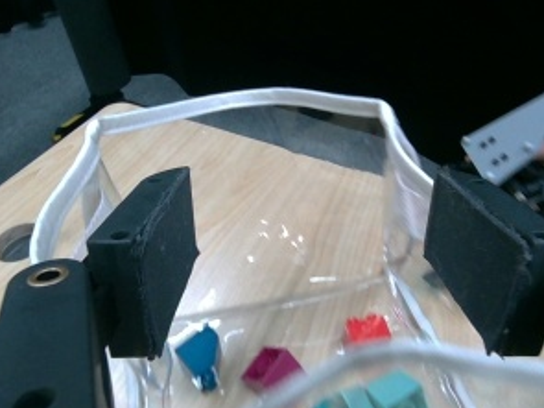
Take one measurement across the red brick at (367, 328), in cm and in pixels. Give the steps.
Real size: about 3.5 cm
Endpoints: (345, 333), (388, 324)
Size in the image = sqrt((388 - 345)^2 + (333 - 324)^2) = 44 px
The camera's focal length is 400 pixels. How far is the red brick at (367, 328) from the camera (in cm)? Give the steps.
Depth = focal length * real size / size in the image = 400 * 3.5 / 44 = 31.8 cm
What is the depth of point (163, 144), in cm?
51.0
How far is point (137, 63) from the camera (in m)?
1.536
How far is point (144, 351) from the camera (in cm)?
8.2
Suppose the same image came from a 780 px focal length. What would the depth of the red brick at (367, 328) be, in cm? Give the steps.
Depth = focal length * real size / size in the image = 780 * 3.5 / 44 = 62.0 cm
